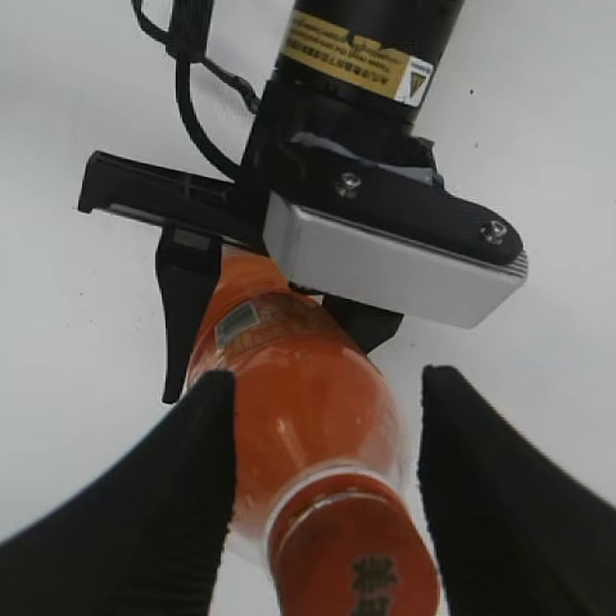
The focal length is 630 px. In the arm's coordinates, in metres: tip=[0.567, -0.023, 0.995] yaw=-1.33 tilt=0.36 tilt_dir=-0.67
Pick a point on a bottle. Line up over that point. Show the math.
Bottle: at (320, 510)
Where the gripper would land: (306, 380)
Offset right in the picture ≈ -0.008 m (measured in the arm's xy plane; from this camera angle, the point appears right of the landing spot)
Offset up in the picture ≈ -0.010 m
Picture right, in the arm's axes = (cos(yaw), sin(yaw)) = (cos(-1.33), sin(-1.33)) = (0.238, -0.971)
Picture up, in the arm's axes = (-sin(yaw), cos(yaw)) = (0.971, 0.238)
Move = offset right × picture right + offset up × picture up = -0.008 × (0.238, -0.971) + (-0.010) × (0.971, 0.238) = (-0.012, 0.005) m
Goal = tip + move = (0.567, -0.023) + (-0.012, 0.005) = (0.555, -0.018) m
Length of the move = √((-0.012)² + 0.005²) = 0.013 m
Lined up to begin with (within 0.02 m)? 0.013 < 0.02, so yes
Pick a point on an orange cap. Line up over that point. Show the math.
Orange cap: at (352, 555)
Where the gripper would land: (306, 380)
Offset right in the picture ≈ -0.005 m (measured in the arm's xy plane; from this camera angle, the point appears right of the landing spot)
Offset up in the picture ≈ -0.014 m
Picture right, in the arm's axes = (cos(yaw), sin(yaw)) = (cos(-1.33), sin(-1.33)) = (0.238, -0.971)
Picture up, in the arm's axes = (-sin(yaw), cos(yaw)) = (0.971, 0.238)
Move = offset right × picture right + offset up × picture up = -0.005 × (0.238, -0.971) + (-0.014) × (0.971, 0.238) = (-0.015, 0.002) m
Goal = tip + move = (0.567, -0.023) + (-0.015, 0.002) = (0.552, -0.021) m
Length of the move = √((-0.015)² + 0.002²) = 0.015 m
Lined up to begin with (within 0.02 m)? 0.015 < 0.02, so yes
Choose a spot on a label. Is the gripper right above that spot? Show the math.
Label: at (357, 60)
Where the gripper would land: (306, 380)
Offset right in the picture ≈ 0.034 m
Offset up in the picture ≈ 0.076 m
Picture right, in the arm's axes = (cos(yaw), sin(yaw)) = (cos(-1.33), sin(-1.33)) = (0.238, -0.971)
Picture up, in the arm's axes = (-sin(yaw), cos(yaw)) = (0.971, 0.238)
Move = offset right × picture right + offset up × picture up = 0.034 × (0.238, -0.971) + 0.076 × (0.971, 0.238) = (0.082, -0.015) m
Goal = tip + move = (0.567, -0.023) + (0.082, -0.015) = (0.649, -0.038) m
Length of the move = √(0.082² + (-0.015)²) = 0.083 m
Lined up (within 0.02 m)? 0.083 ≥ 0.02, so no
